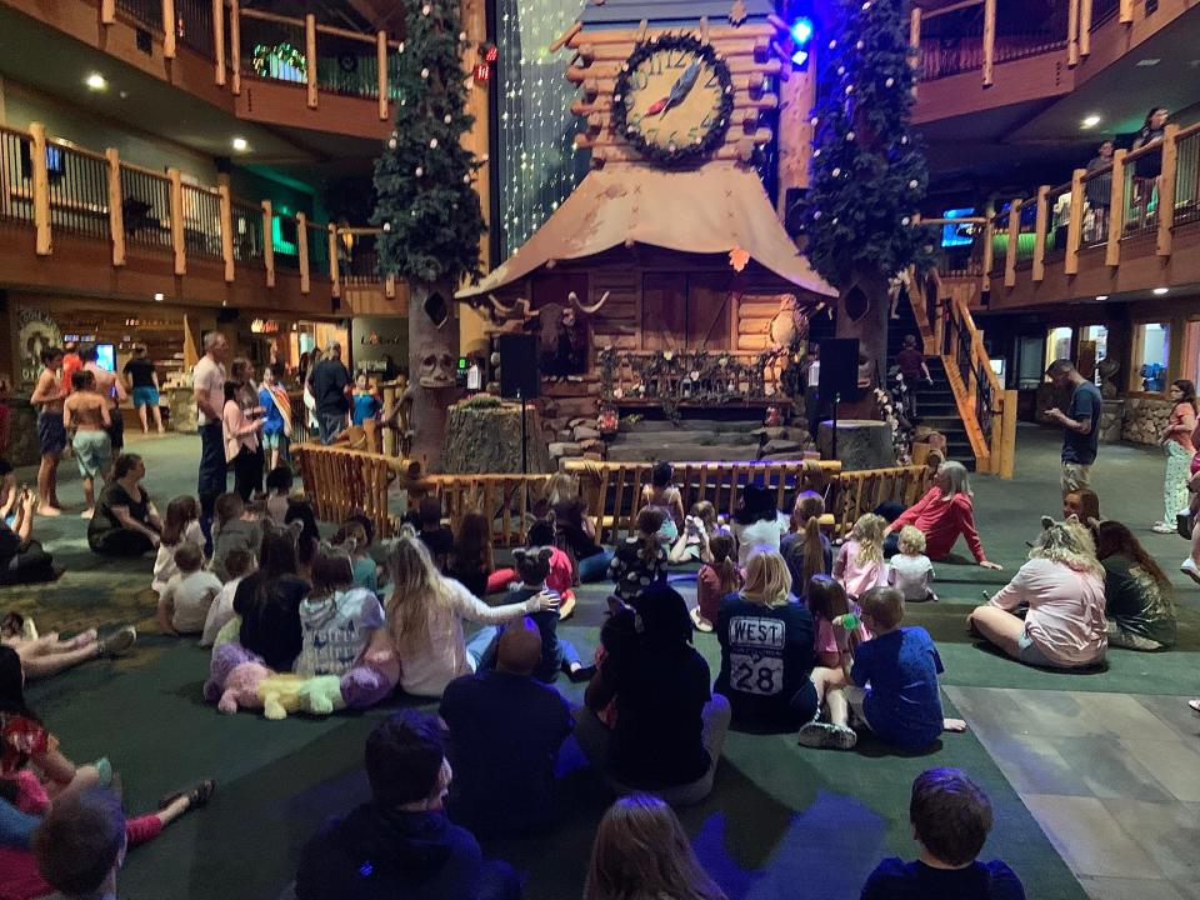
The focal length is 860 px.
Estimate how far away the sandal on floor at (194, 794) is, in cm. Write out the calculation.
Opposite edges: (158, 806), (216, 782)
Physical size ~ 27.4 cm
Size in the image = sqrt((216 - 158)**2 + (806 - 782)**2) = 63 px
Distance from the camera = focal length * physical size / size in the image = 860 * 27.4 / 63 = 374.0 cm
